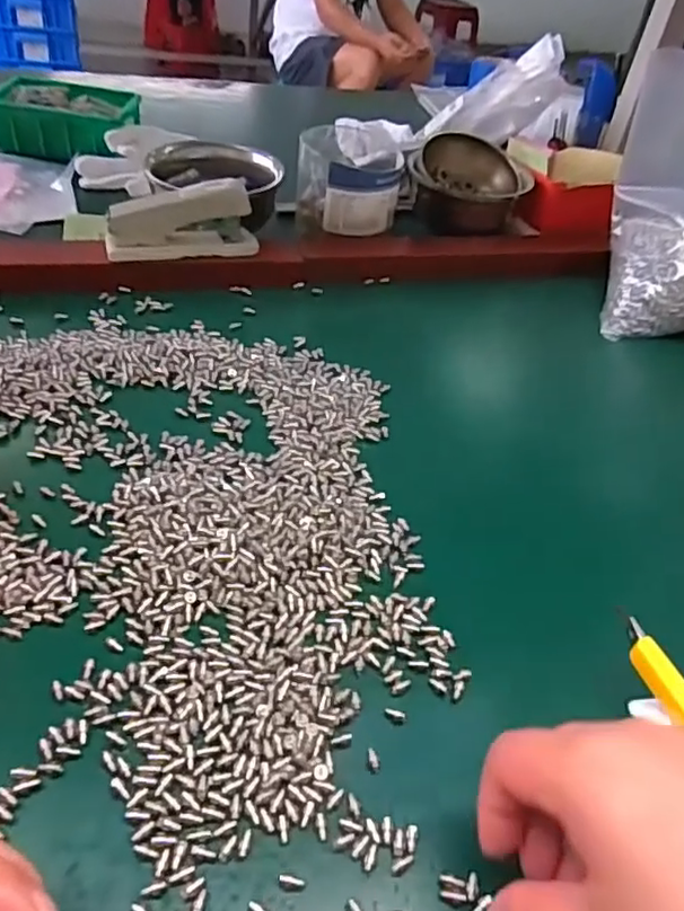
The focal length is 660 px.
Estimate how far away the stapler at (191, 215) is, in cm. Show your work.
Opposite edges: (104, 246), (257, 239)
True size ~ 12.8 cm
Size in the image = sqrt((257 - 104)**2 + (246 - 239)**2) = 153 px
Depth = focal length * true size / size in the image = 660 * 12.8 / 153 = 55.2 cm
